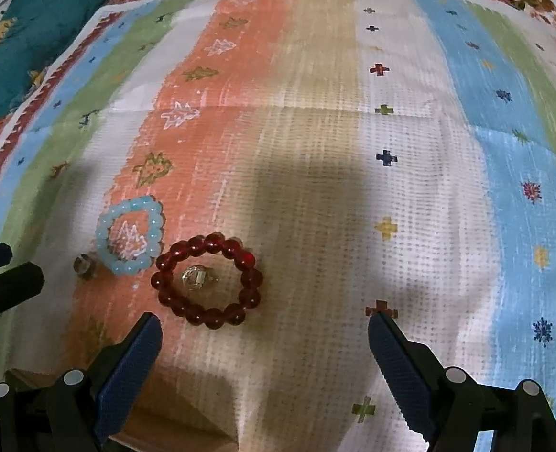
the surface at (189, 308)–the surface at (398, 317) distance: 0.133 metres
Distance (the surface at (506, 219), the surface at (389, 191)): 0.101 metres
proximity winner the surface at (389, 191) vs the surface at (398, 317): the surface at (398, 317)
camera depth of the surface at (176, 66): 0.310 metres
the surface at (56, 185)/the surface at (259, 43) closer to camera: the surface at (56, 185)
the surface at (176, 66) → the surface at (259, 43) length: 0.105 metres
